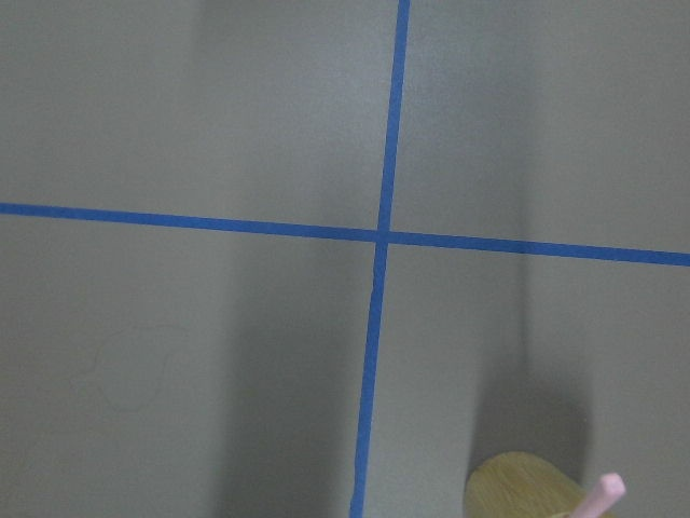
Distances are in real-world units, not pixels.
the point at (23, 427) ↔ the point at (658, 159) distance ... 565 mm
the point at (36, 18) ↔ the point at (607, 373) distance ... 594 mm
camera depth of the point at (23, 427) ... 415 mm
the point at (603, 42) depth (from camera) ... 417 mm
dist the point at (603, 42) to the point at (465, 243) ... 207 mm
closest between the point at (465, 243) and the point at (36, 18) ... the point at (465, 243)
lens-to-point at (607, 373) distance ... 379 mm
